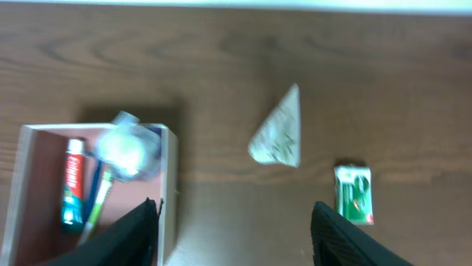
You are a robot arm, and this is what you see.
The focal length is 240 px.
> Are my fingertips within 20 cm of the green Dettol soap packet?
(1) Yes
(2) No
2
